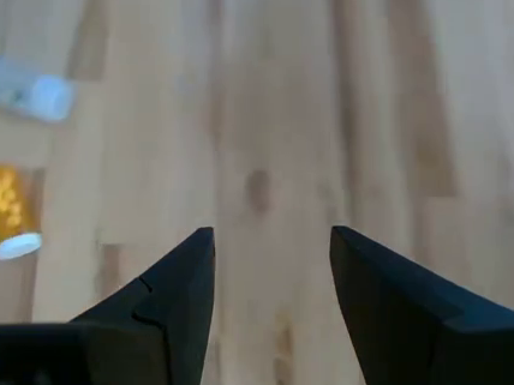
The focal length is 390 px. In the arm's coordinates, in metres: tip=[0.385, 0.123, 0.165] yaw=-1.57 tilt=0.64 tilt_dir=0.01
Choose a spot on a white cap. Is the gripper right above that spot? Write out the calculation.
White cap: pixel (24, 242)
Going straight down, the gripper lands at: (259, 269)
Gap right in the image ≈ -0.155 m
Gap up in the image ≈ 0.015 m
Image right, in the arm's axes = (cos(yaw), sin(yaw)) = (cos(-1.57), sin(-1.57)) = (0.001, -1.000)
Image up, in the arm's axes = (-sin(yaw), cos(yaw)) = (1.000, 0.001)
Move = gap right × image right + gap up × image up = -0.155 × (0.001, -1.000) + 0.015 × (1.000, 0.001) = (0.015, 0.155) m
New position = tip + move = (0.385, 0.123) + (0.015, 0.155) = (0.400, 0.278) m
Length of the move = √(0.015² + 0.155²) = 0.156 m
Lined up (within 0.02 m)? 0.156 ≥ 0.02, so no
